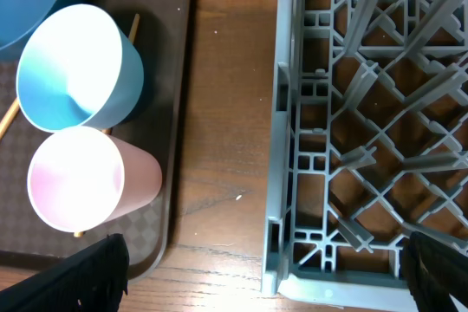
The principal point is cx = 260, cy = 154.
**Question:** Give the pinkish-white cup's coordinates in the camera frame, in inches, with axes x right, y down, z forward.
**Answer:** (-5.9, 0.8, 9.9)

